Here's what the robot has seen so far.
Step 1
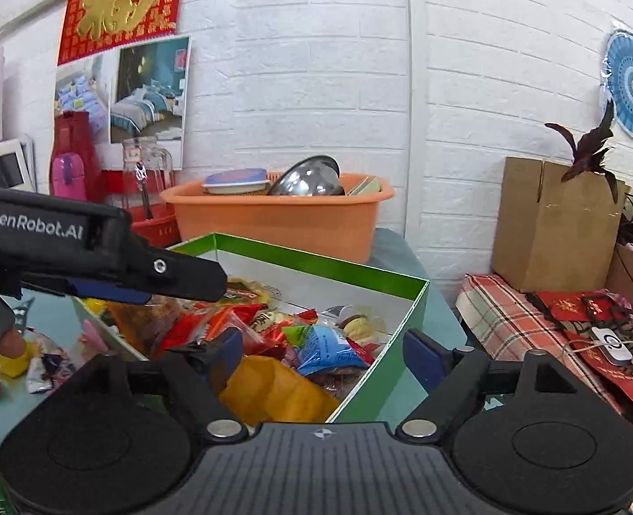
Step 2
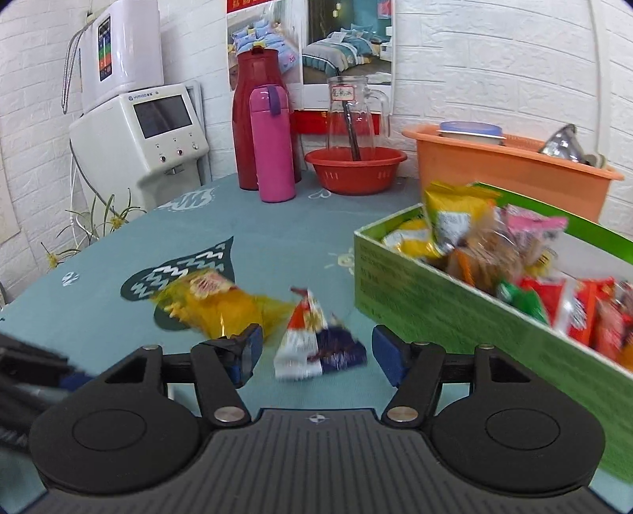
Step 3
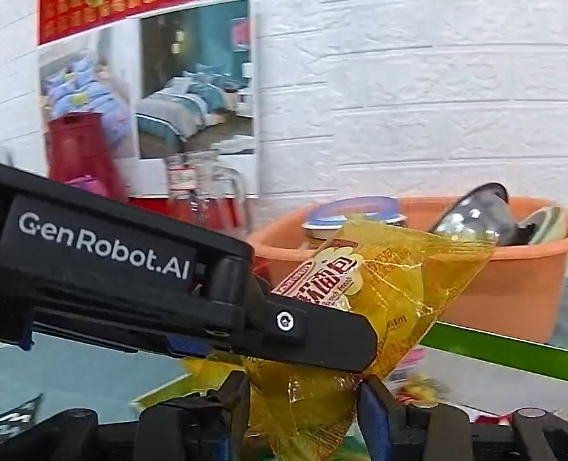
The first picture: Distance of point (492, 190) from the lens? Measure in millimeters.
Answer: 619
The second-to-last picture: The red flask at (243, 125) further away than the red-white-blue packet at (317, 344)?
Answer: Yes.
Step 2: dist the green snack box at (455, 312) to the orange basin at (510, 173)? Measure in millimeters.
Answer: 225
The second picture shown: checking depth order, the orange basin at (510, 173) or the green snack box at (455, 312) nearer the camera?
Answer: green snack box
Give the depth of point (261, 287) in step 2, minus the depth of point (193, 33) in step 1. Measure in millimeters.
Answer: -255
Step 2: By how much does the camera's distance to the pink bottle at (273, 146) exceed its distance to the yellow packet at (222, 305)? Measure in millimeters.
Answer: 255
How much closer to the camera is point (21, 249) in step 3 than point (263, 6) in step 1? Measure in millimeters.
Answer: 432
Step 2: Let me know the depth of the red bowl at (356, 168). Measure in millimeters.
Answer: 445
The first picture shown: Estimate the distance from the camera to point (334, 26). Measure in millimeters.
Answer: 523
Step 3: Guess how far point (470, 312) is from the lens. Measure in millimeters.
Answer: 382
